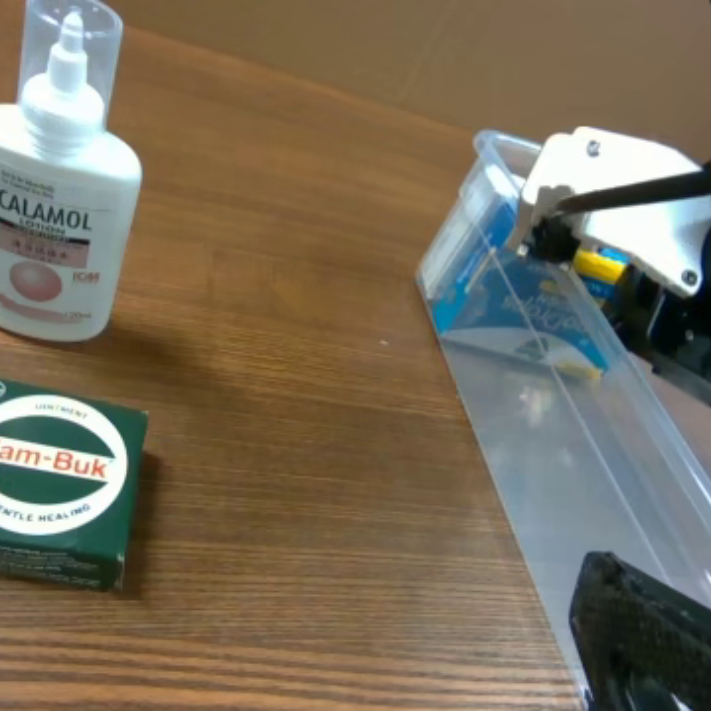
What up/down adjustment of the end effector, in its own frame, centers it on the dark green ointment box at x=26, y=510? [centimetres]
6.2 cm down
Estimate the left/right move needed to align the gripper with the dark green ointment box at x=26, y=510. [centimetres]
7.7 cm to the left
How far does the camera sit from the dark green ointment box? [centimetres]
about 20.5 cm
